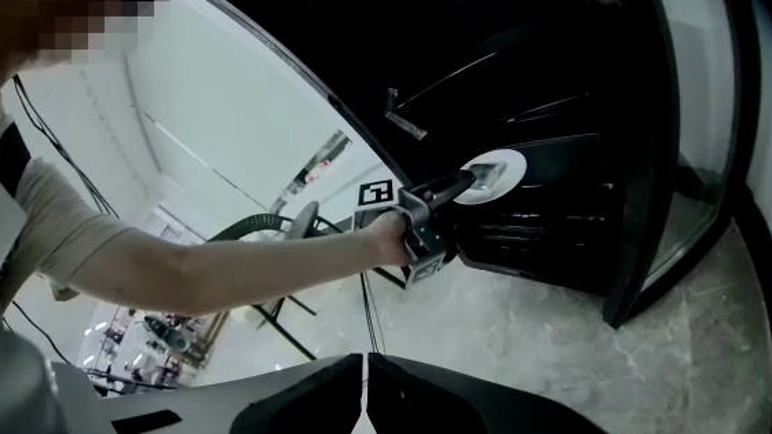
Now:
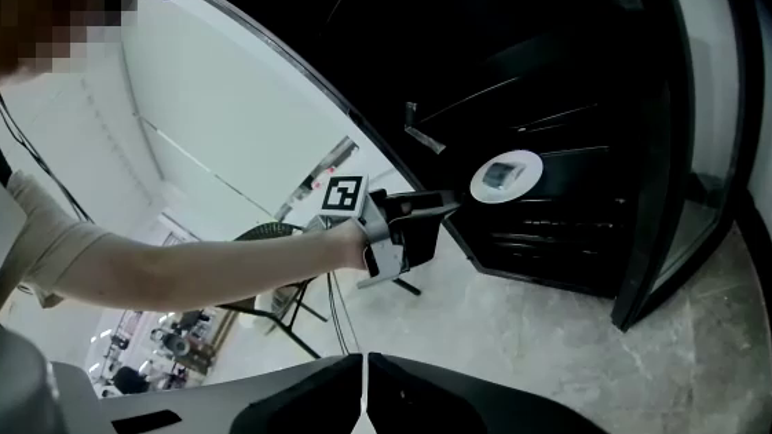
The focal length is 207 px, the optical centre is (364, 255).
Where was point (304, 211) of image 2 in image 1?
[298, 205]
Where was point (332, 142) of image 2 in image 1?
[325, 136]
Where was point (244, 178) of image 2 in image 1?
[239, 171]
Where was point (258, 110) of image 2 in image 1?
[253, 103]
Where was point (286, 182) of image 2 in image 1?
[281, 176]
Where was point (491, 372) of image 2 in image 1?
[476, 368]
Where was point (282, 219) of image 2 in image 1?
[276, 213]
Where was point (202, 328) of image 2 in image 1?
[197, 322]
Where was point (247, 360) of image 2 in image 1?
[239, 354]
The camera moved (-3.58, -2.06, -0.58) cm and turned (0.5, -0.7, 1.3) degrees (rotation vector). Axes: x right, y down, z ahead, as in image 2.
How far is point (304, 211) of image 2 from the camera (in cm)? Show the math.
Match in image 1: (298, 205)
Lens distortion: small
Without the rotation = (298, 205) rotated by (-0.5, 0.7, -1.3) degrees = (300, 209)
Shift in x = 300 - 304 = -4 px, too small to triangulate
Depth by eye ≈ 155.9 cm
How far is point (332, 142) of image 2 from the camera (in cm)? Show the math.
Match in image 1: (325, 136)
Lens distortion: too large to triangulate
Depth by eye ≈ 103.4 cm
